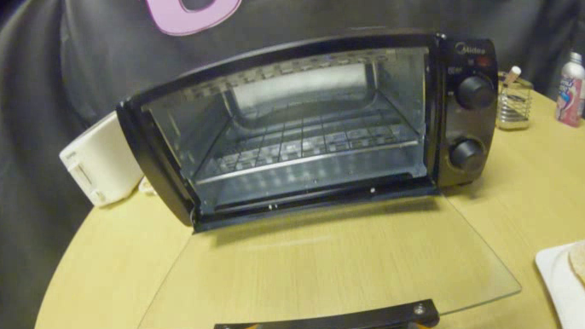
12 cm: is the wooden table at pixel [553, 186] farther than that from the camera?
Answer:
Yep
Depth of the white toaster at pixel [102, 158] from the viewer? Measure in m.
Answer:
About 0.419 m
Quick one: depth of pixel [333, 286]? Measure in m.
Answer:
About 0.210 m
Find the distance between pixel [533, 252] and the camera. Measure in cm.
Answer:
About 17.8 cm
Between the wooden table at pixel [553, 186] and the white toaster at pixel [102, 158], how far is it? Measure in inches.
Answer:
About 27.6 in
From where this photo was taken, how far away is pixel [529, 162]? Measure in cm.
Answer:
About 30.2 cm
